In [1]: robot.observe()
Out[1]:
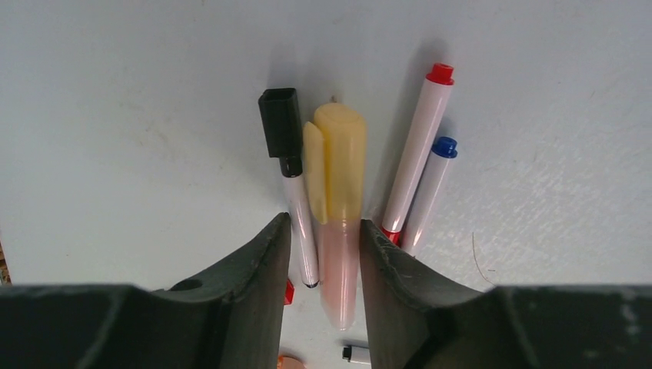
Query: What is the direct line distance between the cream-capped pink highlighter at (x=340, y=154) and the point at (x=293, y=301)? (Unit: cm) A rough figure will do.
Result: 11 centimeters.
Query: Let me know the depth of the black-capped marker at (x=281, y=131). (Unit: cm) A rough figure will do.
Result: 12 centimeters.
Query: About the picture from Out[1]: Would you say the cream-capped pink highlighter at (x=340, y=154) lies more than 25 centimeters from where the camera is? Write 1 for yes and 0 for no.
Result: 0
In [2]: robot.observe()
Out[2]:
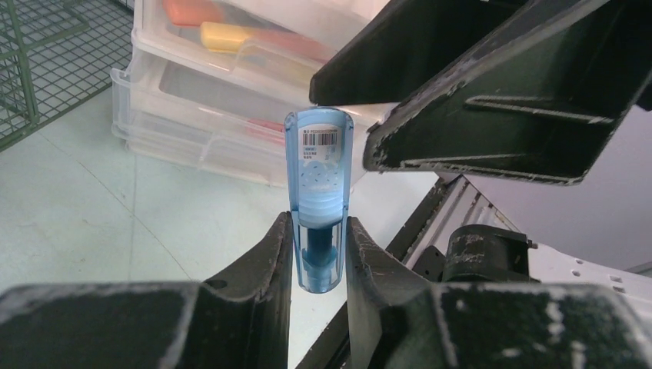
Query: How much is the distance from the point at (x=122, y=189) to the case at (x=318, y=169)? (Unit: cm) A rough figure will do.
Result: 27 centimeters.
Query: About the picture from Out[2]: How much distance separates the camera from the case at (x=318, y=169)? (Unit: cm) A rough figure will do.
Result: 13 centimeters.
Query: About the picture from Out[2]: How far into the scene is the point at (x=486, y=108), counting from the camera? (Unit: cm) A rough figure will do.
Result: 10 centimeters.
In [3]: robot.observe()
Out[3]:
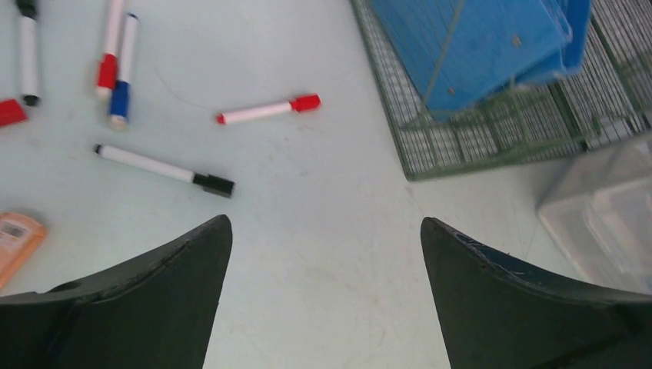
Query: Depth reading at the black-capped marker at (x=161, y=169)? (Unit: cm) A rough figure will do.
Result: 26 centimeters.
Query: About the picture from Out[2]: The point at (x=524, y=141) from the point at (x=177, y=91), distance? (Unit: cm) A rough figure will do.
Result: 31 centimeters.
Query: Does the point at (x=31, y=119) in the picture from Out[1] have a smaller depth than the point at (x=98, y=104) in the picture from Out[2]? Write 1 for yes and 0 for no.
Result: 1
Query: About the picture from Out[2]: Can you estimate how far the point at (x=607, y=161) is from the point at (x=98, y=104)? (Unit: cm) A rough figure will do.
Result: 69 centimeters.
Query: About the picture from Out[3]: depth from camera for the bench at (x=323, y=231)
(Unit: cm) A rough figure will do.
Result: 31 centimeters.
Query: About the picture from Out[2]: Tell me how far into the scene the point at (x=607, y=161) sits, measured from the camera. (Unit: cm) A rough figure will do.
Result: 49 centimeters.
